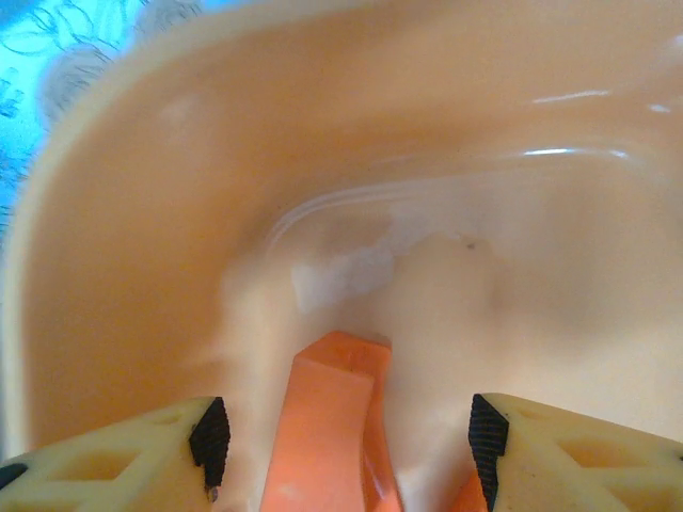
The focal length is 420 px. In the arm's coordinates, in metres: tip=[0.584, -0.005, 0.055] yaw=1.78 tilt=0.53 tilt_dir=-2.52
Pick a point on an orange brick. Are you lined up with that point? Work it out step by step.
Orange brick: at (324, 428)
Going straight down, the gripper lands at: (349, 414)
Error right in the image: about -0.005 m
Error up in the image: about -0.004 m
Image right, in the arm's axes = (cos(yaw), sin(yaw)) = (cos(1.78), sin(1.78)) = (-0.208, 0.978)
Image up, in the arm's axes = (-sin(yaw), cos(yaw)) = (-0.978, -0.208)
Move = error right * image right + error up * image up = -0.005 * (-0.208, 0.978) + (-0.004) * (-0.978, -0.208) = (0.005, -0.004) m
Target = tip + move = (0.584, -0.005) + (0.005, -0.004) = (0.589, -0.009) m
Distance to move = sqrt(0.005^2 + (-0.004)^2) = 0.006 m
Lined up (within 0.02 m)? 0.006 < 0.02, so yes
